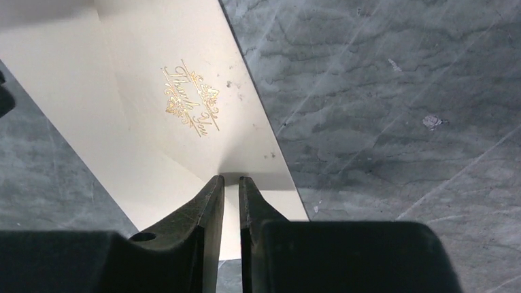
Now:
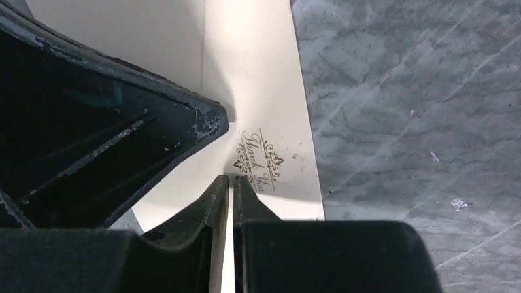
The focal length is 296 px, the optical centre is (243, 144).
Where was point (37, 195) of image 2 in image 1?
moved
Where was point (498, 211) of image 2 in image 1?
[480, 125]
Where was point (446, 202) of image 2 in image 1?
[417, 122]
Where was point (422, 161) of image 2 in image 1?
[381, 73]
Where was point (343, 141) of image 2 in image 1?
[287, 59]
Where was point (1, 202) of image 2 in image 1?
moved
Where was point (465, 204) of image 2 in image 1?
[439, 122]
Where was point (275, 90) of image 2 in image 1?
[199, 5]
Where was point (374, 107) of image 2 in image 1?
[313, 10]
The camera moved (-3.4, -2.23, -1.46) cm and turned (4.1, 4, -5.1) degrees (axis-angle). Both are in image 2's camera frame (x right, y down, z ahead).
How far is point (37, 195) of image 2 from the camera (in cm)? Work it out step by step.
Same point in image 1: it moved, so can't triangulate
Estimated depth ≈ 8.1 cm
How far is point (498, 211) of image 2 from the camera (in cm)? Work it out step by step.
Same point in image 1: (480, 125)
Lens distortion: small
With the camera's turn undone = (480, 125) rotated by (-4.1, -4, 5.1) degrees = (448, 166)
Parallax in x = 448 − 498 = -50 px
Pixels from centre = 448 − 243 = 205 px
Depth = (focal length × move right − pixels from centre × move ahead) / parallax = (296 × (-3.4) − 205 × (-1.46)) / (-50) = (-1006.4 − (-299.3)) / (-50) = -707.1 / (-50) = 14.1 cm
